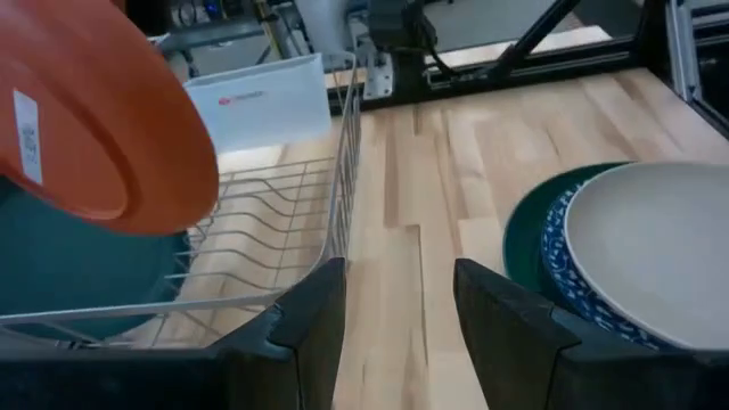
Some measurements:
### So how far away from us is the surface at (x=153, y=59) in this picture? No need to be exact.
Estimated at 7 in.

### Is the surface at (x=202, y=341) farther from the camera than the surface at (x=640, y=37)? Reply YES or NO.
NO.

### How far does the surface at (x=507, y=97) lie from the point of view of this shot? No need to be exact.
Estimated at 23 in.

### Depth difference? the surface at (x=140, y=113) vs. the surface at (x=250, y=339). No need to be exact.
5 in farther.

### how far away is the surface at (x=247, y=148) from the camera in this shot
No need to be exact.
Estimated at 20 in.

